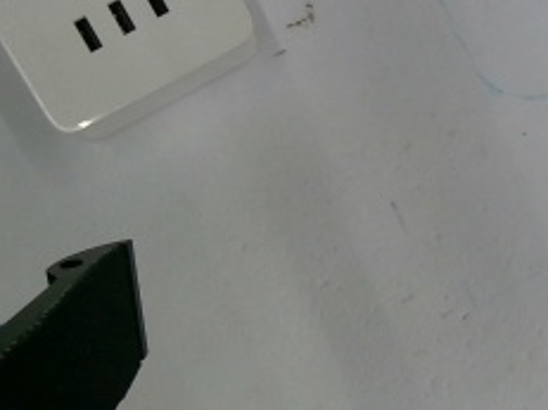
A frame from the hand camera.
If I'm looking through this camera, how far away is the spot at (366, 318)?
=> The spot at (366, 318) sits about 237 millimetres away.
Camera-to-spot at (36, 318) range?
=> It's about 72 millimetres away.
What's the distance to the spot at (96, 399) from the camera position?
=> Its depth is about 84 millimetres.
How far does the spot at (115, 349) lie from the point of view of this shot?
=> About 91 millimetres.
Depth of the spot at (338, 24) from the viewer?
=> Maybe 230 millimetres.
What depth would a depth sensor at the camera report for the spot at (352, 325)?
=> Depth: 237 millimetres.
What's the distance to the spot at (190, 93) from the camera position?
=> The spot at (190, 93) sits about 231 millimetres away.
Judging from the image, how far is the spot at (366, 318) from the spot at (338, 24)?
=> Around 134 millimetres.
